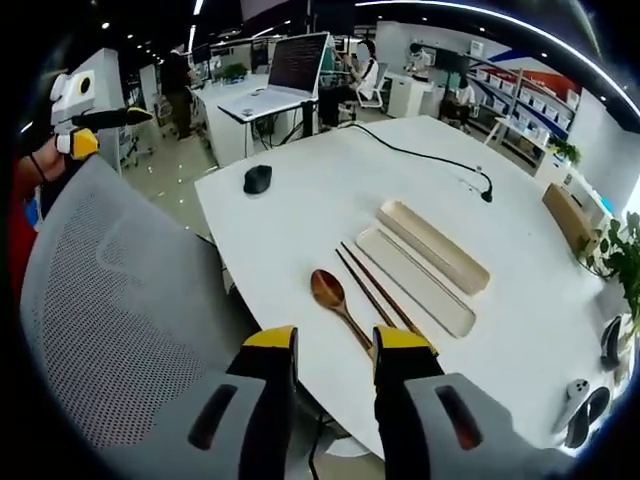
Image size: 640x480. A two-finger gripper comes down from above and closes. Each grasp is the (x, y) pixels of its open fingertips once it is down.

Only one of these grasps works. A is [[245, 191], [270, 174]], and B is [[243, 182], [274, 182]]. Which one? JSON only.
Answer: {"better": "B", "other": "finger_hits_object"}

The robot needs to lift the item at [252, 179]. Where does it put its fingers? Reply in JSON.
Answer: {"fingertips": [[240, 186], [275, 176]]}

